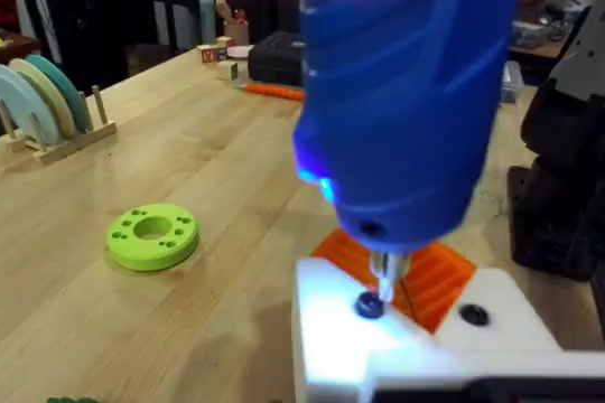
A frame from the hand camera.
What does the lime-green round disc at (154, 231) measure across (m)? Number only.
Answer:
0.09
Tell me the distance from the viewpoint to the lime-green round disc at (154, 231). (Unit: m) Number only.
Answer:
0.43
